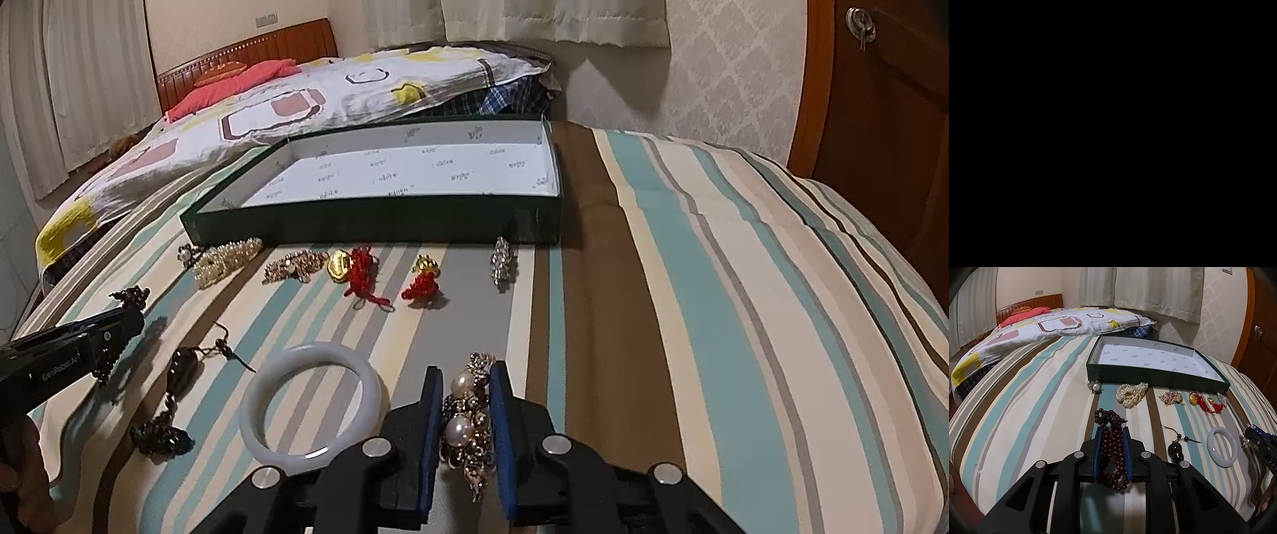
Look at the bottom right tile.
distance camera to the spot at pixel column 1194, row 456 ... 12.3 cm
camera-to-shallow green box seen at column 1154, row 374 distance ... 20.3 cm
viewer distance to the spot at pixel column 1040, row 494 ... 4.0 cm
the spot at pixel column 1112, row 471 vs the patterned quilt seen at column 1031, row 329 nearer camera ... the spot at pixel column 1112, row 471
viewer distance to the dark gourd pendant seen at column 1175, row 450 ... 12.1 cm
